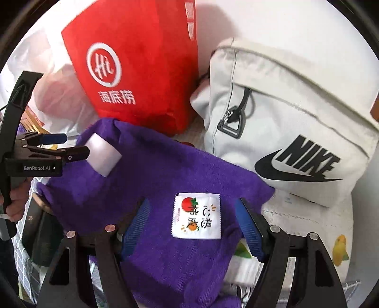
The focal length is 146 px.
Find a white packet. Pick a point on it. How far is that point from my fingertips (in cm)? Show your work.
Where the fingertips would meet: pixel (193, 201), depth ≈ 12.9 cm
White packet: pixel (197, 217), depth ≈ 18.1 cm
Forward = object depth - fingertip depth = 18.1 - 12.9 = 5.2 cm
Right of the fingertips ≈ 0.5 cm
Down from the fingertips ≈ 3.7 cm
Straight-line distance = √(forward² + right² + down²) = √(5.2² + 0.5² + 3.7²) = 6.4 cm
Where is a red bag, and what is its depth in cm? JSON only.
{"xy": [142, 70], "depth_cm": 15.9}
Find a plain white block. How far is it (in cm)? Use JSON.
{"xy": [102, 157], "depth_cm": 20.7}
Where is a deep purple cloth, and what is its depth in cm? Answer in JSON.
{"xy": [165, 170], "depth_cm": 22.5}
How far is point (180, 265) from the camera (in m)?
0.15
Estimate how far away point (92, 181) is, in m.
0.22
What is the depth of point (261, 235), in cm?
6.8
